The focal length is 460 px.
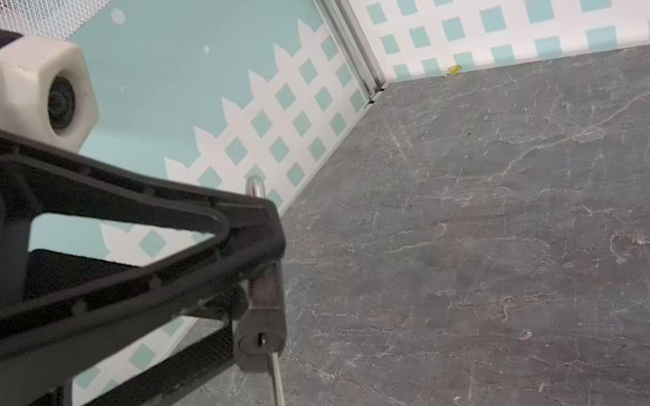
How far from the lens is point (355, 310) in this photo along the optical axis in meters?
0.45

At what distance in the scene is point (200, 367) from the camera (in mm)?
118

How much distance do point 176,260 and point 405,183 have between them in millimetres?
457

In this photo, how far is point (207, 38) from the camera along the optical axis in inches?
25.79

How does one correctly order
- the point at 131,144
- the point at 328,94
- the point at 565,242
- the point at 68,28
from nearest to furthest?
the point at 565,242, the point at 68,28, the point at 131,144, the point at 328,94

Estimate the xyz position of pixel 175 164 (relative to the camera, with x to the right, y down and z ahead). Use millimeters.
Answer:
(-213, -49, 637)

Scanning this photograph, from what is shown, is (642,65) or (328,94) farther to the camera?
(328,94)

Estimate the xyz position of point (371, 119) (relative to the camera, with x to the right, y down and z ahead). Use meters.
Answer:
(0.067, -0.115, 0.714)

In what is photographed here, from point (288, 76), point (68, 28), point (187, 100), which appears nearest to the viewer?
point (68, 28)

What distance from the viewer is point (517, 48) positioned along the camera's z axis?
63.8 centimetres

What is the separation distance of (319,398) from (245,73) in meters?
0.47

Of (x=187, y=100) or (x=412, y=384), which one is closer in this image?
(x=412, y=384)

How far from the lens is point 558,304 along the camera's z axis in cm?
34.2

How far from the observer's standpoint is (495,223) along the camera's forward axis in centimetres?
43.3

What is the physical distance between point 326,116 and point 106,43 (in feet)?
1.17

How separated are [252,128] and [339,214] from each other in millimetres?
220

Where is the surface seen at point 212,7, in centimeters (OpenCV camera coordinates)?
(-15.9, -25.2, 65.7)

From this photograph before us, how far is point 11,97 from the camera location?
0.14 meters

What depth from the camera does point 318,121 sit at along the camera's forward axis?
2.593ft

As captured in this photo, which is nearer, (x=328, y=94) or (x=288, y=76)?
(x=288, y=76)

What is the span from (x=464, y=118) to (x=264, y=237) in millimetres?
501

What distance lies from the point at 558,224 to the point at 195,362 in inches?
14.15

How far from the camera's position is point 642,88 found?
1.494 feet
